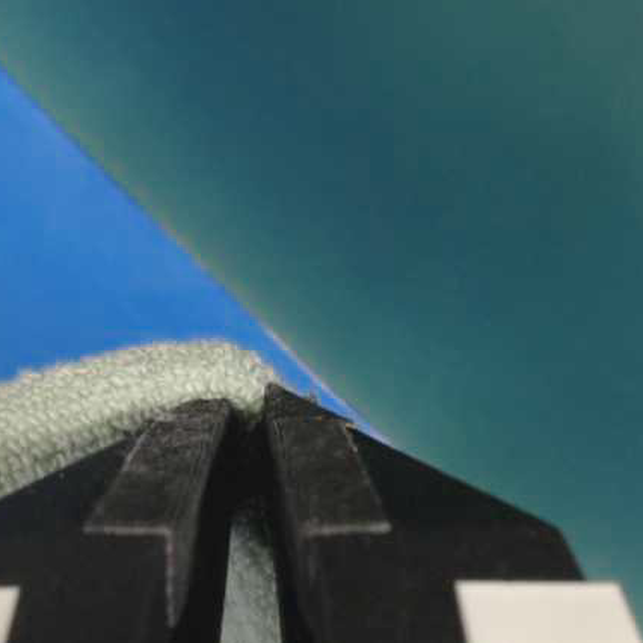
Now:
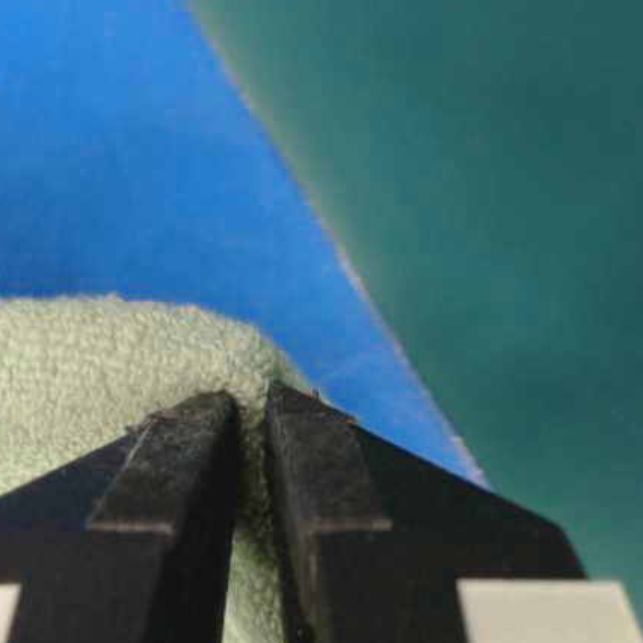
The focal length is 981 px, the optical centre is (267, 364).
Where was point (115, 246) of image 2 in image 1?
[72, 341]
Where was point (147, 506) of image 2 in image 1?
on the gripper
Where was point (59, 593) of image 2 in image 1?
on the gripper
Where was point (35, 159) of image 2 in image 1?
[14, 304]
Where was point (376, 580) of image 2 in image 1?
on the gripper
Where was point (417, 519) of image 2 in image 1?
on the gripper
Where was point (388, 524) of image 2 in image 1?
on the gripper
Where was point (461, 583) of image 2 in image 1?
on the gripper
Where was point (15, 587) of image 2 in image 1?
on the gripper
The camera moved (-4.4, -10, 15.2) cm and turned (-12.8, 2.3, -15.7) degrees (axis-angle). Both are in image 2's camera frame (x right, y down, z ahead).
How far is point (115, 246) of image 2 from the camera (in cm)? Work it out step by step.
In image 1: (72, 341)
Lens distortion: small
Without the rotation = (72, 341) rotated by (12.8, -2.3, 15.7) degrees = (68, 57)
Disparity in y = 57 − 246 = -189 px
Pixels from centre = 57 − 364 = -307 px
Depth = (focal length × move down − pixels from centre × move ahead) / disparity = (981 × (-10) − (-307) × 15.2) / (-189) = (-9810 − (-4666.4)) / (-189) = -5143.6 / (-189) = 27.2 cm
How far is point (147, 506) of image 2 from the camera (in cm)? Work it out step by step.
In image 1: it moves with the camera, so can't triangulate
Estimated depth ≈ 9.4 cm
